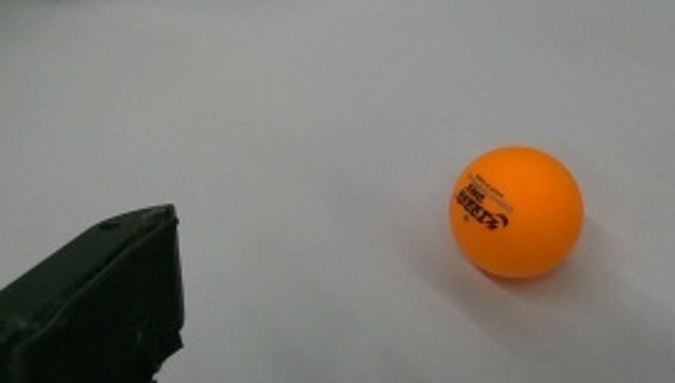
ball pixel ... (514, 212)
